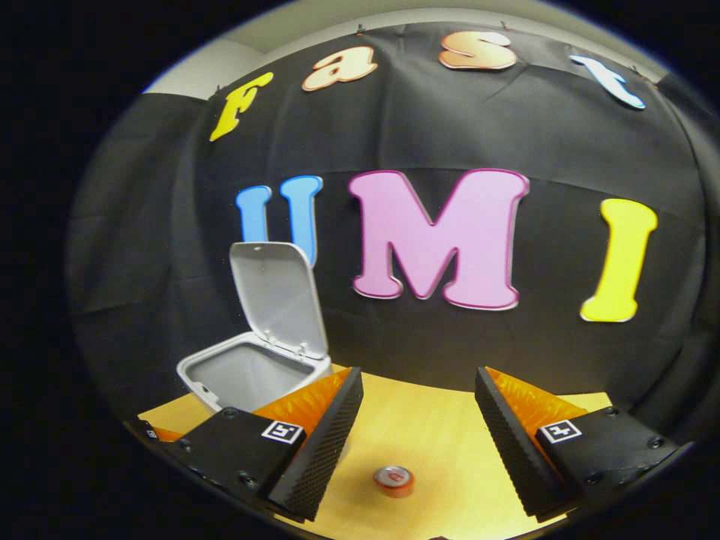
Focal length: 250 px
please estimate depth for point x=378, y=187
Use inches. About 17.9 inches.
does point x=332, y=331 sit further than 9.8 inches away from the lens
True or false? True.
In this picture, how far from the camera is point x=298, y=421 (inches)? About 3.3 inches.
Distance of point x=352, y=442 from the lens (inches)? About 15.4 inches.
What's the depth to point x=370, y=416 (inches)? About 19.0 inches.
